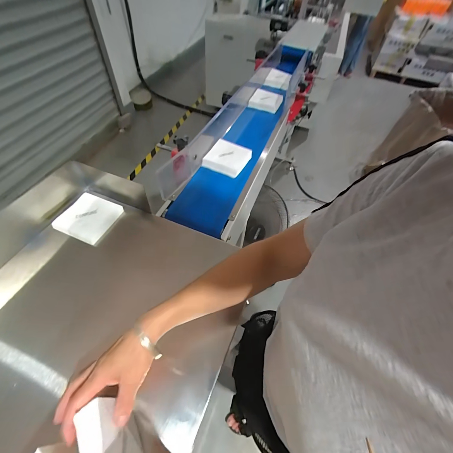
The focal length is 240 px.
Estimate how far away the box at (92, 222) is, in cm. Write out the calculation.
Opposite edges: (51, 226), (123, 209)
Physical size ≈ 18.0 cm
Size in pixels = sqrt((123 - 51)^2 + (226 - 209)^2) = 74 px
Depth = focal length * physical size / size in pixels = 240 * 18.0 / 74 = 58.4 cm
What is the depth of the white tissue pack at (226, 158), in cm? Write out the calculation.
Opposite edges: (208, 152), (245, 166)
Physical size ≈ 12.5 cm
Size in pixels = sqrt((245 - 208)^2 + (166 - 152)^2) = 40 px
Depth = focal length * physical size / size in pixels = 240 * 12.5 / 40 = 75.0 cm
